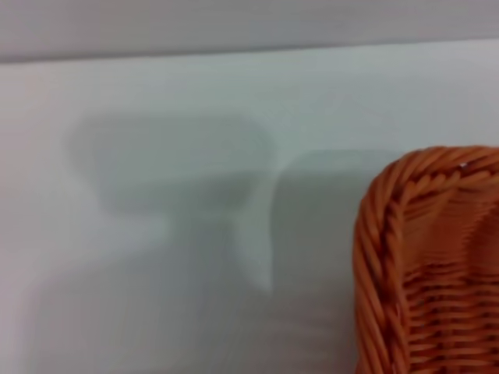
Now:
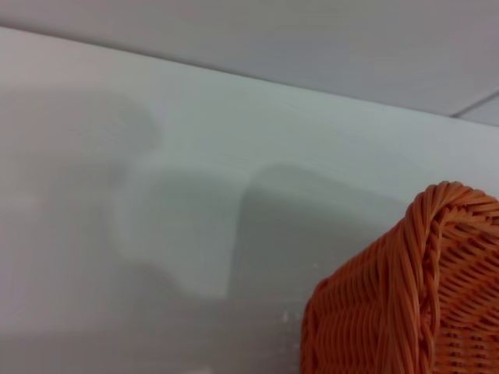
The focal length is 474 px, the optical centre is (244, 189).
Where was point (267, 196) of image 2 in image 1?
[356, 162]
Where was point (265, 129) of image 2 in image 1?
[340, 89]
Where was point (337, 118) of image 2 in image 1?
[422, 56]
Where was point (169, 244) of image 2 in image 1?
[259, 233]
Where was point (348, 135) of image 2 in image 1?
[440, 71]
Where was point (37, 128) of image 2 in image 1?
[111, 145]
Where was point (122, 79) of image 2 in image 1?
[181, 76]
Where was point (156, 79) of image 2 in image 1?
[214, 66]
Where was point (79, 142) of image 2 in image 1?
[153, 150]
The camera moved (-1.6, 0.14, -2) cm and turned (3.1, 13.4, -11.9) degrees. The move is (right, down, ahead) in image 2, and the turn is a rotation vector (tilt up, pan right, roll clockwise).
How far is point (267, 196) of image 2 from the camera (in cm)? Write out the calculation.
Same point in image 1: (356, 162)
Lens distortion: small
With the camera's turn undone = (356, 162) rotated by (-3.1, -13.4, 11.9) degrees = (244, 200)
Shift in x = 244 - 267 = -23 px
Pixels from centre = 244 - 244 = 0 px
Depth = (focal length * move right - pixels from centre * move ahead) / shift = (474 * (-1.6) - 0 * (-2)) / (-23) = (-758.4 - 0) / (-23) = -758.4 / (-23) = 33.0 cm
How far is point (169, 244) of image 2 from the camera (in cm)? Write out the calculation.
Same point in image 1: (259, 233)
Lens distortion: small
With the camera's turn undone = (259, 233) rotated by (-3.1, -13.4, 11.9) degrees = (135, 251)
Shift in x = 135 - 169 = -34 px
Pixels from centre = 135 - 244 = -109 px
Depth = (focal length * move right - pixels from centre * move ahead) / shift = (474 * (-1.6) - (-109) * (-2)) / (-34) = (-758.4 - 218) / (-34) = -976.4 / (-34) = 28.7 cm
